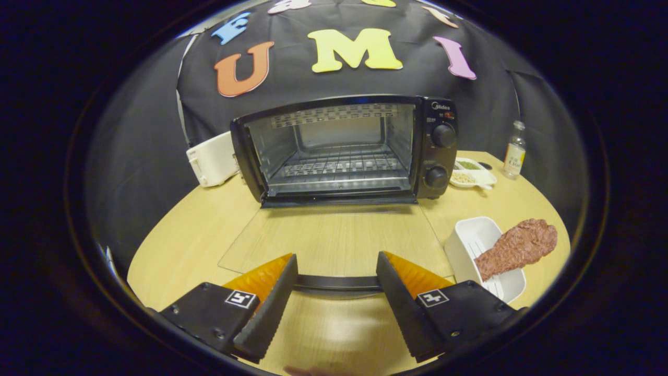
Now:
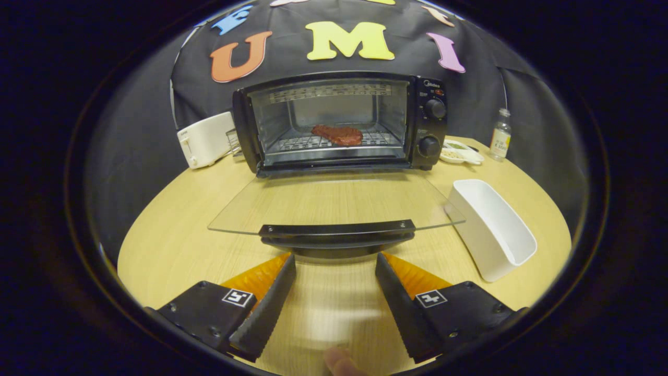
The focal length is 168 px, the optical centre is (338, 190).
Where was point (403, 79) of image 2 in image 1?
[409, 102]
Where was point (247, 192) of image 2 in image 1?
[251, 224]
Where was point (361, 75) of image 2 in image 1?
[364, 99]
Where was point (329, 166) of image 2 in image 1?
[332, 200]
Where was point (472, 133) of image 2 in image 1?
[485, 146]
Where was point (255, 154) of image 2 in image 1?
[258, 185]
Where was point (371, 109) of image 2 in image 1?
[379, 129]
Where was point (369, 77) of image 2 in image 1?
[373, 100]
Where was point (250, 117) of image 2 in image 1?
[250, 148]
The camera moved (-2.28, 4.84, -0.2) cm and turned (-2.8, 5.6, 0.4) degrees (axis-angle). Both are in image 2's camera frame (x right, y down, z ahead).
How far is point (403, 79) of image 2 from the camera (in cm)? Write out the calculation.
Match in image 1: (409, 102)
Lens distortion: too large to triangulate
Depth by eye ≈ 18.2 cm
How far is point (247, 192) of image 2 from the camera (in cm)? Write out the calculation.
Match in image 1: (251, 224)
Lens distortion: too large to triangulate
Depth by eye ≈ 26.3 cm
